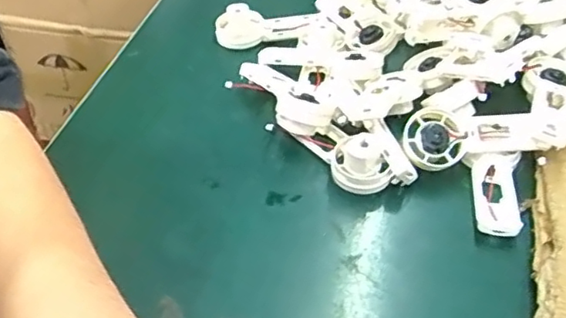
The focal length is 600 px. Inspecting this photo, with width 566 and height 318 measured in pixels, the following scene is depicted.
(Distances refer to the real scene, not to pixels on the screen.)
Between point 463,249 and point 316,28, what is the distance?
227mm

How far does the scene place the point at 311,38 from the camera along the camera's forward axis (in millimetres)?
487

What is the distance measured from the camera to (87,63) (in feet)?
2.328

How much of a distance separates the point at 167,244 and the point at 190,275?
0.088 feet

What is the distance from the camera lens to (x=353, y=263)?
34.1 cm

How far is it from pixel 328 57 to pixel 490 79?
0.392ft

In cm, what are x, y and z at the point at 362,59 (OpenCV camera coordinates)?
(5.9, -7.3, 44.1)

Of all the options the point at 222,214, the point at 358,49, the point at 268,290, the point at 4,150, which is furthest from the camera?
the point at 358,49

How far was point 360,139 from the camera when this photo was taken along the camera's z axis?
0.375m

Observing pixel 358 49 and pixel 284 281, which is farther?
pixel 358 49

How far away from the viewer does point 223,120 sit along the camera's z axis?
0.429 meters

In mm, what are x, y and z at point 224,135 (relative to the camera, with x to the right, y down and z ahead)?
(-41, -16, 416)

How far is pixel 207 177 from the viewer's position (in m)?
0.382

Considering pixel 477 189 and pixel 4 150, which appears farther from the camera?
pixel 477 189

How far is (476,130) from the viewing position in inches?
14.96

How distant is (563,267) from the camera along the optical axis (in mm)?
320

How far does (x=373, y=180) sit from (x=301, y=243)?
0.062 meters

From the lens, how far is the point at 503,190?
38.3 centimetres

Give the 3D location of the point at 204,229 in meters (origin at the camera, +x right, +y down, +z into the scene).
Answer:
(-0.047, 0.042, 0.358)

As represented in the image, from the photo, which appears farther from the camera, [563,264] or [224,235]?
[224,235]

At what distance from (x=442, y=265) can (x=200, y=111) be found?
0.201m

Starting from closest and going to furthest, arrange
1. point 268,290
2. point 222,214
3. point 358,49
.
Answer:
point 268,290 → point 222,214 → point 358,49

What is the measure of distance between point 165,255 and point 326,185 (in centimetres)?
11.4
